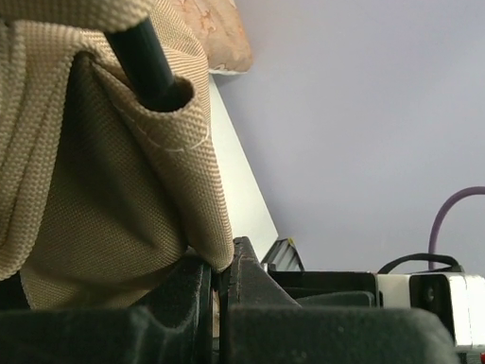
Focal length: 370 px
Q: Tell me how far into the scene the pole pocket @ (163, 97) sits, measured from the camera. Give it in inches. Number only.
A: 3.1
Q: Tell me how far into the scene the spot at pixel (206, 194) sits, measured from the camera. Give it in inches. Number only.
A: 3.8
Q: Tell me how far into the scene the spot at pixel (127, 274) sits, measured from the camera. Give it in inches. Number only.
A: 4.7
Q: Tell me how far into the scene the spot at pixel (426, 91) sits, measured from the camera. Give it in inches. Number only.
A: 25.9
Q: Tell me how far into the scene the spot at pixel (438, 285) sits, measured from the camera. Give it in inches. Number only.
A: 8.1
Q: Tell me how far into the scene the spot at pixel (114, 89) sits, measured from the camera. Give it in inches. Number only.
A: 3.2
